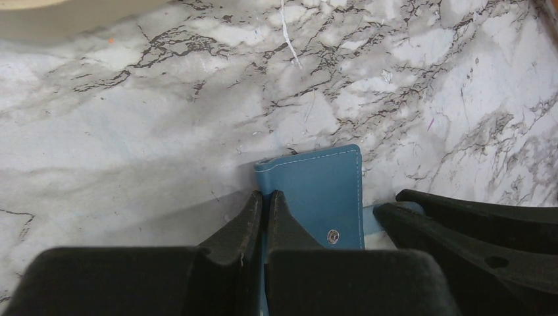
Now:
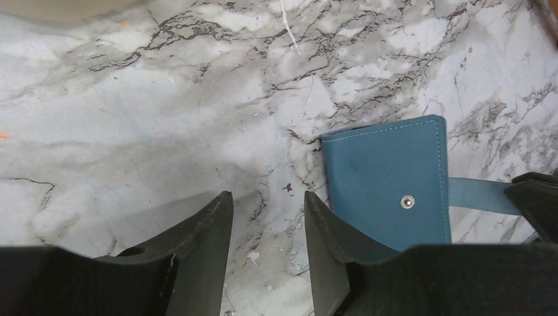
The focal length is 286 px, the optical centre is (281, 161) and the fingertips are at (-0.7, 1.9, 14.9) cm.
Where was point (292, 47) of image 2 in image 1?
[293, 61]
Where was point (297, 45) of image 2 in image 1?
[298, 59]
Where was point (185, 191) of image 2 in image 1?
[178, 216]
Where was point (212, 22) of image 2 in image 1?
[207, 36]
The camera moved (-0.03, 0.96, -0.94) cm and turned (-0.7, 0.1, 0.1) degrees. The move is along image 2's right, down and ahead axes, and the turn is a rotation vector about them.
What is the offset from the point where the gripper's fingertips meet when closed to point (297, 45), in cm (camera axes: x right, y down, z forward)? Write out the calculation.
In image 1: (298, 59)
Lens distortion: small
Corrected for the turn = (298, 59) rotated by (0.7, -0.1, -0.1) degrees = (297, 55)
Disparity in y = 55 - 45 = 10 px
Pixels from centre = 55 - 161 = -106 px
Depth = (focal length · move down - pixels from centre · move ahead) / disparity = (286 · 0.96 - (-106) · (-0.94)) / 10 = (274.56 - 99.64) / 10 = 174.92 / 10 = 17.5 cm
Right of the camera = (x - centre x) · depth / focal length = (297 - 281) · 17.5 / 286 = 1.0 cm
Down from the camera = (y - centre y) · depth / focal length = (45 - 161) · 17.5 / 286 = -7.1 cm
Offset = (right, down, depth) - fingertips = (1.0, -7.1, 17.5) - (-0.7, 1.9, 14.9) = (1.7, -9.0, 2.6) cm
Would the fingertips close on that exact spot? no
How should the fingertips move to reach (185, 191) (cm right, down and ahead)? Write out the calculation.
In image 1: (178, 216)
Lens distortion: small
Corrected for the turn = (178, 216) rotated by (0.7, -0.1, -0.1) degrees = (178, 213)
Disparity in y = 213 - 191 = 22 px
Pixels from centre = 213 - 161 = 52 px
Depth = (focal length · move down - pixels from centre · move ahead) / disparity = (286 · 0.96 - 52 · (-0.94)) / 22 = (274.56 - (-48.88)) / 22 = 323.44 / 22 = 14.7 cm
Right of the camera = (x - centre x) · depth / focal length = (185 - 281) · 14.7 / 286 = -4.9 cm
Down from the camera = (y - centre y) · depth / focal length = (191 - 161) · 14.7 / 286 = 1.5 cm
Offset = (right, down, depth) - fingertips = (-4.9, 1.5, 14.7) - (-0.7, 1.9, 14.9) = (-4.2, -0.4, -0.2) cm
Would the fingertips close on that exact spot? maybe
